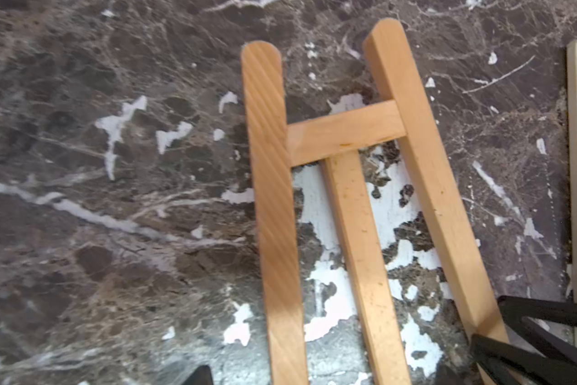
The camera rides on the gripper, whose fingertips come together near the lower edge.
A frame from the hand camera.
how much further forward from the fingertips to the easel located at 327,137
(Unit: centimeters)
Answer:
About 9 cm
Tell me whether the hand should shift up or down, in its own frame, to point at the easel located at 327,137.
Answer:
Up
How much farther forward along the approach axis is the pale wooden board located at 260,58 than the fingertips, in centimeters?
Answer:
About 10 cm
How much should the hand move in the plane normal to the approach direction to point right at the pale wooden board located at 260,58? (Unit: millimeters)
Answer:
Left 29 mm, up 81 mm
